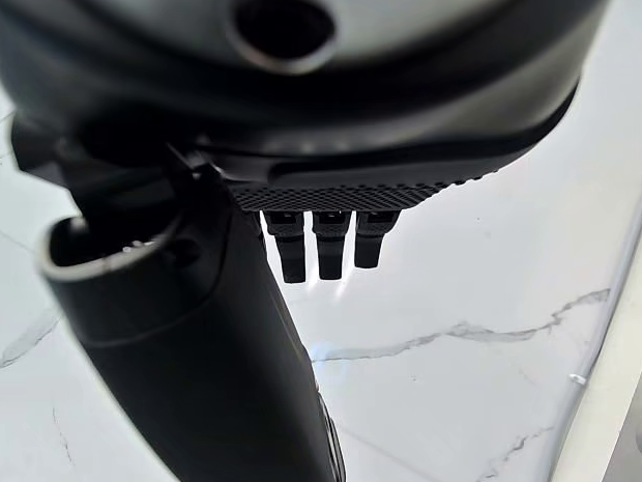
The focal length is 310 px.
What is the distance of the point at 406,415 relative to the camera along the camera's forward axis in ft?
1.202

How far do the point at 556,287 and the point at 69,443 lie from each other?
598 mm

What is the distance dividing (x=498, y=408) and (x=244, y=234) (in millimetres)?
386

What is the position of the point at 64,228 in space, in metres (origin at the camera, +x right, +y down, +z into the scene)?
(-0.040, -0.002, 0.050)

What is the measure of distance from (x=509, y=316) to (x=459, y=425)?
134mm

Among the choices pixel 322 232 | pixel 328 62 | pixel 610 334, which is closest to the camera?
pixel 328 62

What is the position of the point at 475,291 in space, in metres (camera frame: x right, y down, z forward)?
(0.179, 0.059, 0.359)

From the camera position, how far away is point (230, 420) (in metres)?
0.061

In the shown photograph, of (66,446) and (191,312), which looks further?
(66,446)

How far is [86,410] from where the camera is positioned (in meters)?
0.379

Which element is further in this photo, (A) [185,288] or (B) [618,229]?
(B) [618,229]

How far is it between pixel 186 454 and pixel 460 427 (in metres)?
0.375

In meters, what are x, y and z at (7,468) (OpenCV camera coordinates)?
(-0.424, 0.306, 0.403)

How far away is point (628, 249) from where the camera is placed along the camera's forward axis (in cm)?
31.0

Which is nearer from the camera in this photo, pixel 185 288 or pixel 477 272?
pixel 185 288

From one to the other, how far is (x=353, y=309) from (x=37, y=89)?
39.3cm

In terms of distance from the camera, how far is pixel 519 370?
1.083 ft

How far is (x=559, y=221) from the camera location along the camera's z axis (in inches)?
13.29

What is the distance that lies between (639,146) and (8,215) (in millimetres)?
801

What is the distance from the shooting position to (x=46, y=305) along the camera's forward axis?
419 millimetres

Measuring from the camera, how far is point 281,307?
0.072 meters

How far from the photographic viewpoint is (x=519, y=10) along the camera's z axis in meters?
0.046

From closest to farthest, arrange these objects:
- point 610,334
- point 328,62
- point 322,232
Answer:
1. point 328,62
2. point 322,232
3. point 610,334
